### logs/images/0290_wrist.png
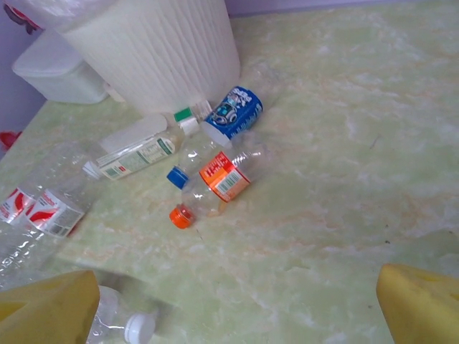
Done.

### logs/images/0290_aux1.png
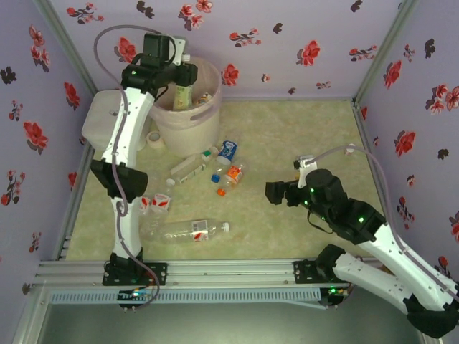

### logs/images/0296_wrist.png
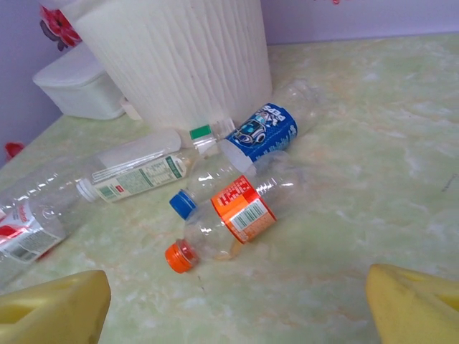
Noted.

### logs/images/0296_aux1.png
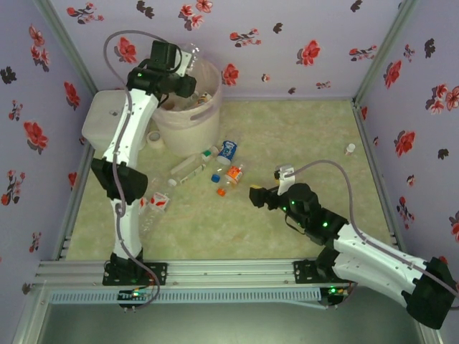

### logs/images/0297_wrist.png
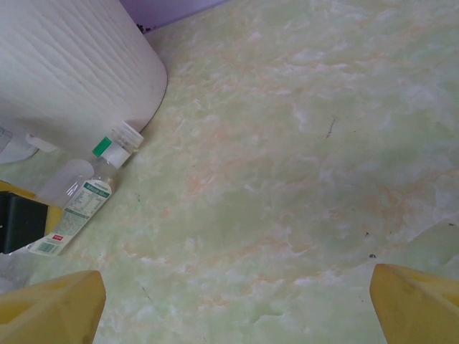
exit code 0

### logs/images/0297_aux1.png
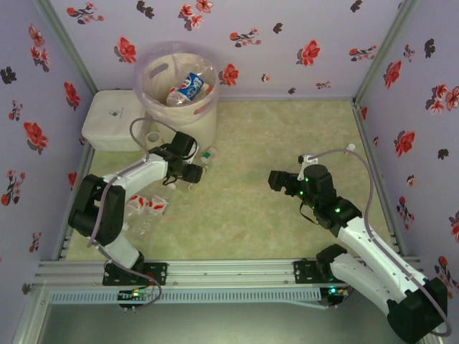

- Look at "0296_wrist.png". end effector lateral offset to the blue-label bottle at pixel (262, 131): Right by 0.033 meters.
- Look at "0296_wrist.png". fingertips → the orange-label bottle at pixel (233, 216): 0.162 meters.
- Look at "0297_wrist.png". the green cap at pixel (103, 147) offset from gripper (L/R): Left by 0.169 meters.
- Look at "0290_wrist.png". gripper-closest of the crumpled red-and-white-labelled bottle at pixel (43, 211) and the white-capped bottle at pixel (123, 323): The white-capped bottle.
